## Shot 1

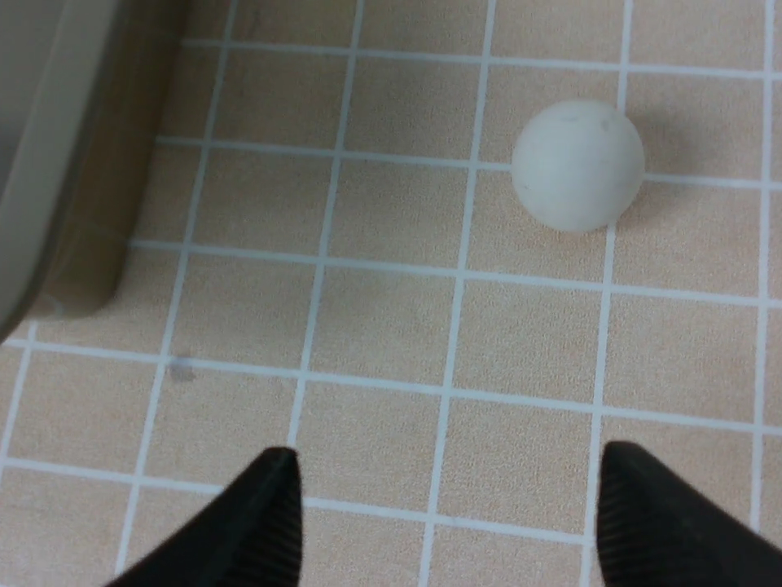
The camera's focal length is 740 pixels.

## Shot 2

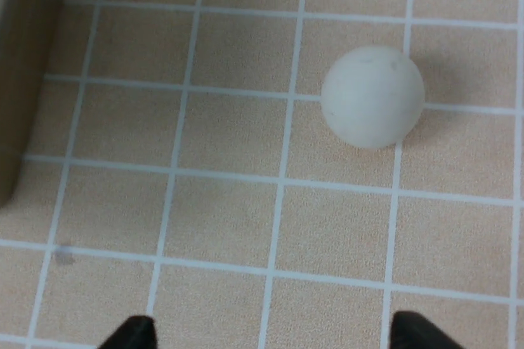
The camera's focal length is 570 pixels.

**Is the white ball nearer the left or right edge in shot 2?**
right

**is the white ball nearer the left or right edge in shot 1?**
right

